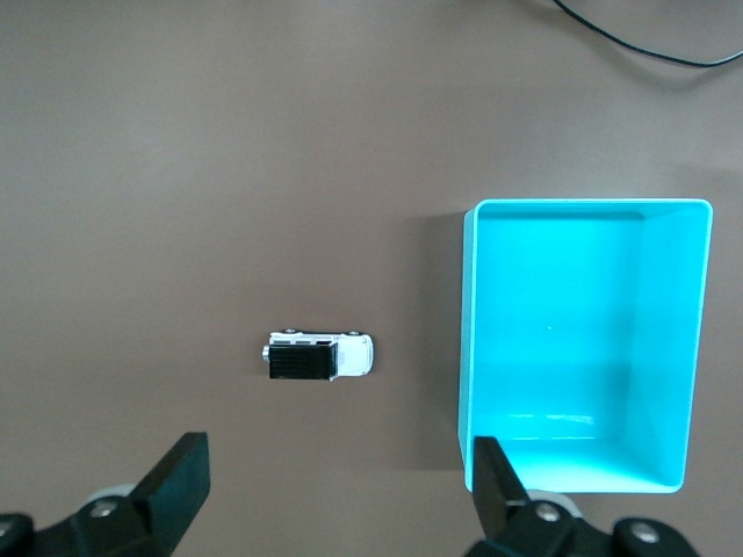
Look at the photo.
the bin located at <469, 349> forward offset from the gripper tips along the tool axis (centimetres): 31.1
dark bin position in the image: Not found
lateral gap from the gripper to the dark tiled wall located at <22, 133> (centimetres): Not in the image
